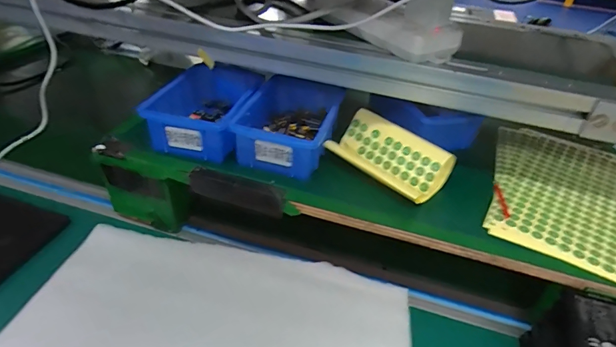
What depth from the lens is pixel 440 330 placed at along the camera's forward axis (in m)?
0.420

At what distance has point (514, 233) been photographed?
1.244 ft

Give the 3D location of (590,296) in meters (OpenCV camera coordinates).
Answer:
(0.243, 0.106, 0.341)

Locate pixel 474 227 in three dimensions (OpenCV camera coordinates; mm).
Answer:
(163, 53, 389)

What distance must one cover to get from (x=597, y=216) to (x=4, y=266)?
2.103ft

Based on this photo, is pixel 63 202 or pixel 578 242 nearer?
pixel 578 242

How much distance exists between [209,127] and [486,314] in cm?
36.2

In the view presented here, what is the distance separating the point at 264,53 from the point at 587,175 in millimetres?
407

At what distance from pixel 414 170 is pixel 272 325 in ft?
0.715

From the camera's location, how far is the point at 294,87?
51.6 cm

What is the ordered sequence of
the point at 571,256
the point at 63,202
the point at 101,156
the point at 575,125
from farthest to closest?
the point at 63,202 → the point at 101,156 → the point at 575,125 → the point at 571,256

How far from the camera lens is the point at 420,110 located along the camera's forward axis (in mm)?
483

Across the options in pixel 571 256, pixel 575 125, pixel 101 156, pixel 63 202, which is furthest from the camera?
pixel 63 202

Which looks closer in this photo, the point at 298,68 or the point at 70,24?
the point at 298,68

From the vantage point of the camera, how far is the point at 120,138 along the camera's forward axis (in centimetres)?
48.5

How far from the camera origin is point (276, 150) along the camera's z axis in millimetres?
409

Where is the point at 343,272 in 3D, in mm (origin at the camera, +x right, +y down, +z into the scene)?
(41, 114, 457)

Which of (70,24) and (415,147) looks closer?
(415,147)

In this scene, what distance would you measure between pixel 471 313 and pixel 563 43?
0.497 metres

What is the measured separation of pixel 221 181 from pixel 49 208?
273 mm

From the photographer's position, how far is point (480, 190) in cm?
42.9

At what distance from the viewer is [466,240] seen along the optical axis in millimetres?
382

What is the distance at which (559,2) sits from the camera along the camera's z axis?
86.6 centimetres
